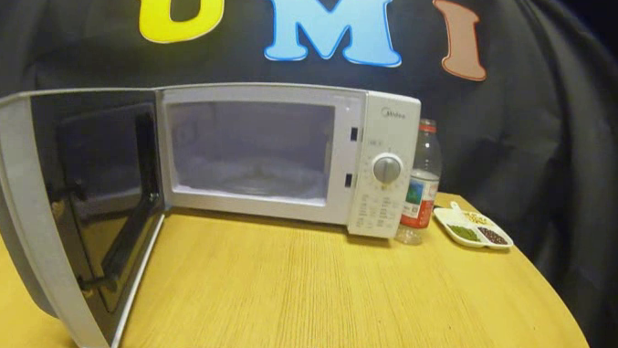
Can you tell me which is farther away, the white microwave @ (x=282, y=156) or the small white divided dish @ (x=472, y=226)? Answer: The small white divided dish.
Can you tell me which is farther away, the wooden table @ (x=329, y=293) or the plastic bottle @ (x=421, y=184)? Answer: The plastic bottle.
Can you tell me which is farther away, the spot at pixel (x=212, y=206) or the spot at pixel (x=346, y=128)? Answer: The spot at pixel (x=212, y=206).
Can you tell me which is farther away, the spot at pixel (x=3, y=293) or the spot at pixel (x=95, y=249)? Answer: The spot at pixel (x=3, y=293).
